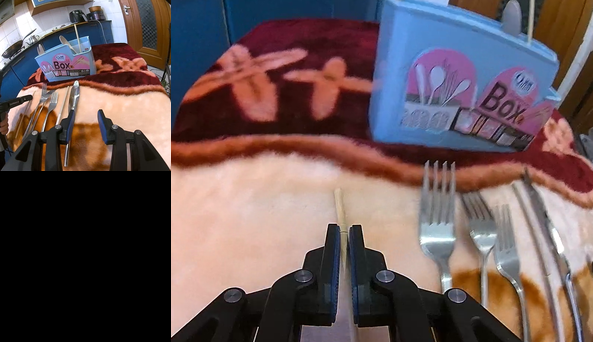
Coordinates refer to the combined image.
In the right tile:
Measured from the camera, the farther of the spot at pixel column 464, row 297 and the forks at column 438, row 215 is the forks at column 438, row 215.
Compared with the box at column 459, row 81, the spot at pixel column 270, row 77 is farther from the lens by 2.6 inches.
A string stretched from the spot at pixel column 420, row 152 to the forks at column 438, row 215 would measure 2.3 inches.
The depth of the spot at pixel column 420, row 152 is 7.3 inches.
